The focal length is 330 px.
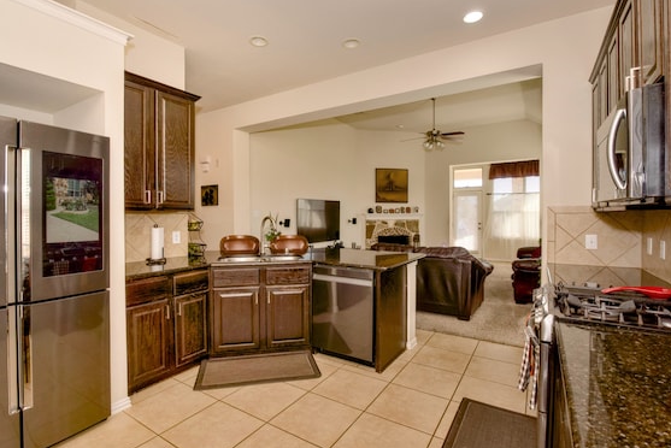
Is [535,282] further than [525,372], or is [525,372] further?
[535,282]

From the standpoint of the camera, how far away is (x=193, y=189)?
10.00 ft

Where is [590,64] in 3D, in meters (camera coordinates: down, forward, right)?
(-1.23, 2.62, 1.95)

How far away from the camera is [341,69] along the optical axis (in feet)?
11.8

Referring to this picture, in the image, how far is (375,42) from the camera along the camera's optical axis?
3.05m

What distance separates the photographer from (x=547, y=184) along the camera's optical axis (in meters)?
2.79

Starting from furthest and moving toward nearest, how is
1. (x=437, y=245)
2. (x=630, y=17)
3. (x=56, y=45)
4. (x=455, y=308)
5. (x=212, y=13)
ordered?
(x=437, y=245), (x=455, y=308), (x=212, y=13), (x=56, y=45), (x=630, y=17)

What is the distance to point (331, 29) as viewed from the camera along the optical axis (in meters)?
2.83

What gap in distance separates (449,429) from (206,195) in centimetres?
432

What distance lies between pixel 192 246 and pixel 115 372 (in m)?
1.47

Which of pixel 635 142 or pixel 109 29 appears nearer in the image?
pixel 635 142

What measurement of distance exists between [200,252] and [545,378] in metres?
3.10

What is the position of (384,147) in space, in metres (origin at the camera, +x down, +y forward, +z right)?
(-1.90, 8.21, 1.20)

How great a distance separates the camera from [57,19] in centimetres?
188

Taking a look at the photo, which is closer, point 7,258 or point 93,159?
point 7,258

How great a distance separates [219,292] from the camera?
2911 mm

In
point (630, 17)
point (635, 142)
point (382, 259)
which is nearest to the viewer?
point (635, 142)

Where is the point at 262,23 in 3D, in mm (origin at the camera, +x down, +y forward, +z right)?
(-1684, 2707, -620)

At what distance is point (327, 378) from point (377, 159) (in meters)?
6.20

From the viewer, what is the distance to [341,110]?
13.1 ft

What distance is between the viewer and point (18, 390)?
1718mm

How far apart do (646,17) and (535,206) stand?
7.43 m

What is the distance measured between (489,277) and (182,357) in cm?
611
